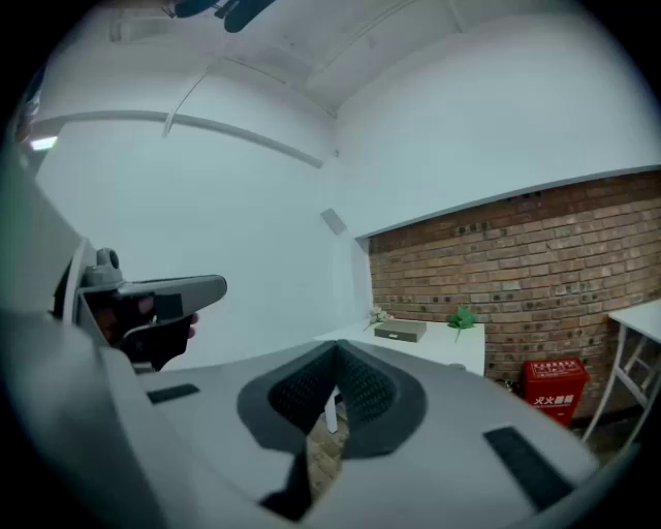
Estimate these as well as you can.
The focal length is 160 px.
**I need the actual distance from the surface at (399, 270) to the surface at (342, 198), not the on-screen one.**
29.2 inches

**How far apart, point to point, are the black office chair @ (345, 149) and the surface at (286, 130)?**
not in this picture

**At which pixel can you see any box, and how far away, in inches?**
(402, 332), 27.1 inches

